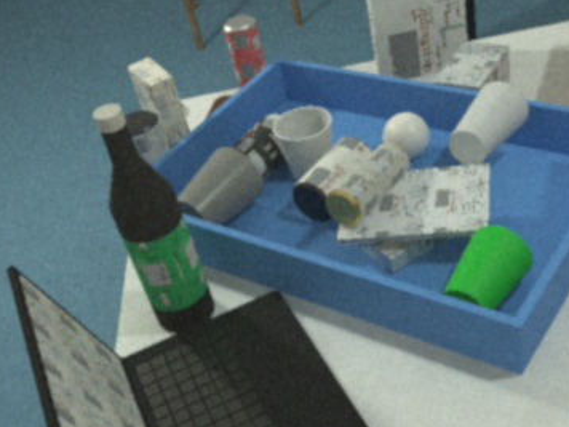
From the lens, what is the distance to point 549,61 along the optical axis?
1.38m

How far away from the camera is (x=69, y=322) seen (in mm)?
935

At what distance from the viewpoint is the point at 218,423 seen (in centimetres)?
91.0

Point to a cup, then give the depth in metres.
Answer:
[306,147], 1.192 metres

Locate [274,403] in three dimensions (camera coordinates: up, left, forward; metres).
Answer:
(-0.210, 0.012, 0.916)

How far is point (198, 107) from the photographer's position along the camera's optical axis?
4.868 ft

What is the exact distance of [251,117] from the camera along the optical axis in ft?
4.50

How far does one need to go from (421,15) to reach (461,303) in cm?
61.9

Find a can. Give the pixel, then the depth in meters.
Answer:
[328, 176], 1.134 meters

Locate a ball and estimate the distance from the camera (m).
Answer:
[406, 133], 1.191 m

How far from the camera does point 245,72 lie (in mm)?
1432

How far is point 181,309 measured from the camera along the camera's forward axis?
1026mm

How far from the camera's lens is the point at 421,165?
1217 mm

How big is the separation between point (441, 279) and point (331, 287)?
5.54 inches

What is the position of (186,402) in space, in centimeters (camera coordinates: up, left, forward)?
(-21.3, 11.1, 94.4)
